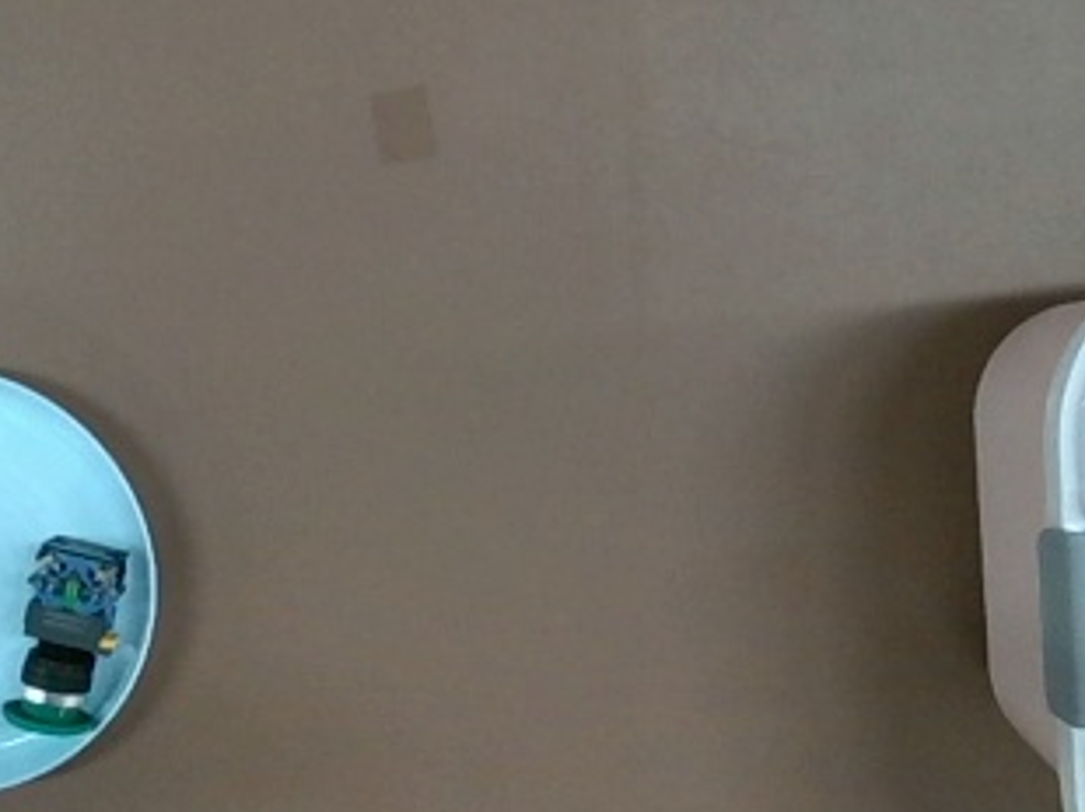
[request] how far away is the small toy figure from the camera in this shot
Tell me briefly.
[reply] It's 56.0 cm away.
